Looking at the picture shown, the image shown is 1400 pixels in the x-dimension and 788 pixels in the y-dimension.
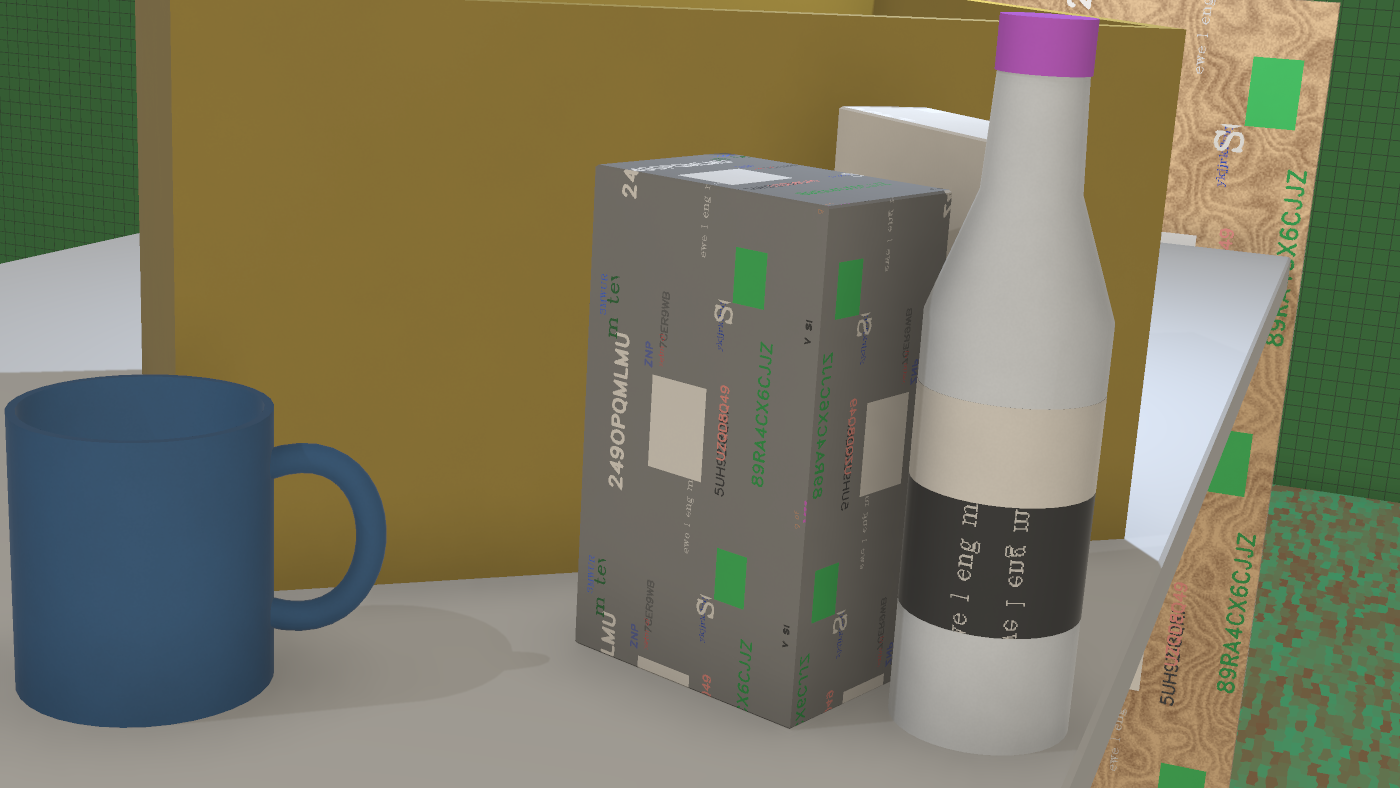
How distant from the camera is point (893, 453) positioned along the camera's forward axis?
2.023 feet

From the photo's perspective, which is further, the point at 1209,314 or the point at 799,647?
the point at 1209,314

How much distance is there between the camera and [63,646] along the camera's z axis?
0.573 meters

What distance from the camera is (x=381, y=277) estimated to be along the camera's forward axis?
67.9 centimetres

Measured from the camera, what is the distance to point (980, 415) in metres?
0.569

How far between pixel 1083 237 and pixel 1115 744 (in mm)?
1236

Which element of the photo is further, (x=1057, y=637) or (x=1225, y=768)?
(x=1225, y=768)

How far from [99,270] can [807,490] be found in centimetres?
79.4

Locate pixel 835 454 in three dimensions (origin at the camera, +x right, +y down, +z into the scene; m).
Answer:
(0.043, 0.019, 0.590)

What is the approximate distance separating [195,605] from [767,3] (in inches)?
21.37

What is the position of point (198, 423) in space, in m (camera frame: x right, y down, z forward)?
(-0.171, 0.010, 0.634)

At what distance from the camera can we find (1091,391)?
57.2 cm

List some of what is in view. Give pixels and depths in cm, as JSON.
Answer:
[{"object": "box", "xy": [752, 424], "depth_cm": 59.4}, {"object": "bottle", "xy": [1008, 421], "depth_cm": 56.7}]

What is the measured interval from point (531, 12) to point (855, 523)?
0.726ft

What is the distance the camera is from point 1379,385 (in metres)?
3.655

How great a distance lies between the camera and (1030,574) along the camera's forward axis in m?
0.579

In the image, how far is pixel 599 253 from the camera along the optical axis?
626mm

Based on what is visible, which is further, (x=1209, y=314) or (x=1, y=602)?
(x=1209, y=314)
